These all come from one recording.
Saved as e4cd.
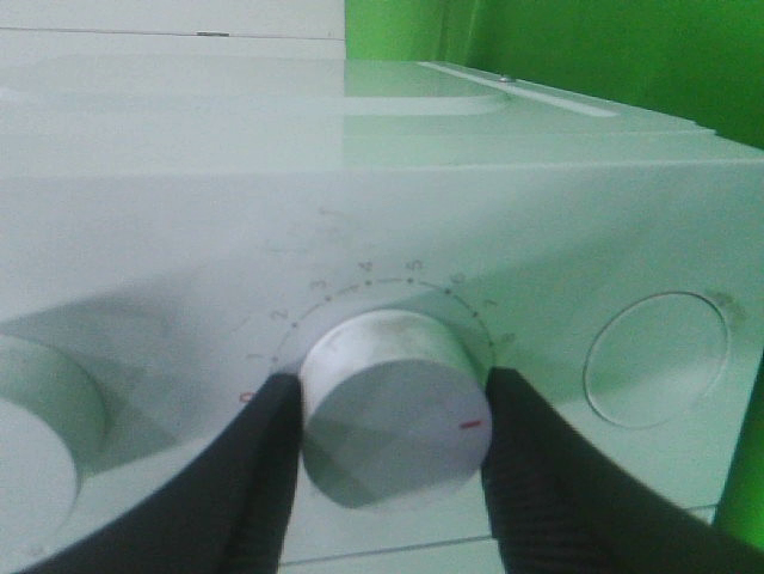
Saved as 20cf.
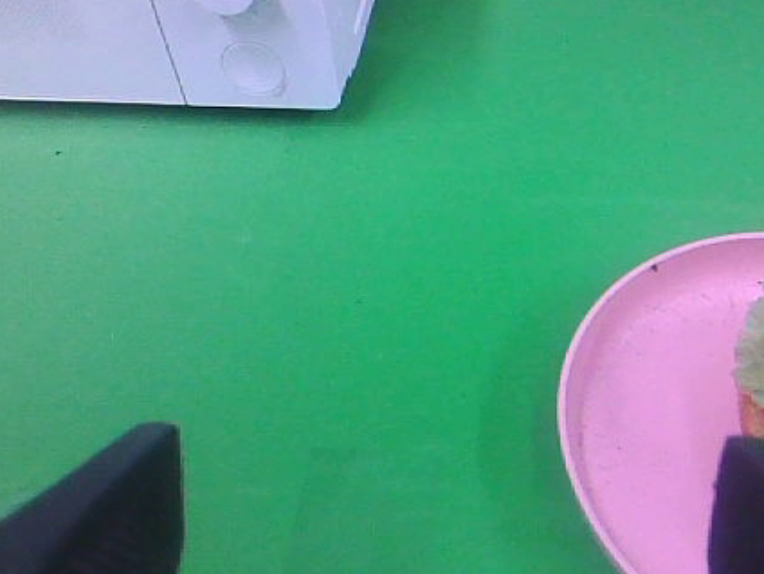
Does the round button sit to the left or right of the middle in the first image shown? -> right
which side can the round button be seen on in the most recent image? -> left
